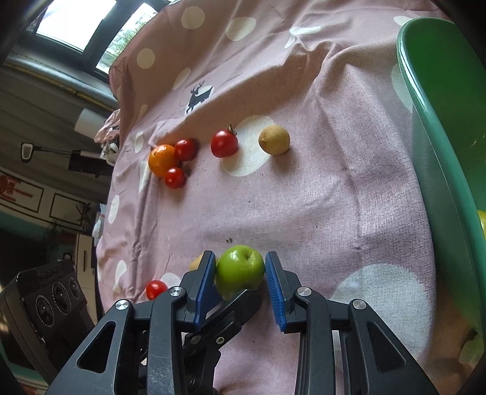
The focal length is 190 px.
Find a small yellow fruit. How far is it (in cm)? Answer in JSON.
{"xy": [274, 140], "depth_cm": 13.4}
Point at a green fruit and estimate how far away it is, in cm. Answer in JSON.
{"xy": [240, 268], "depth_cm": 11.1}
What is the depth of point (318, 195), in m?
0.117
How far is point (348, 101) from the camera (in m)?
0.099
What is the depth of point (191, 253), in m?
0.184
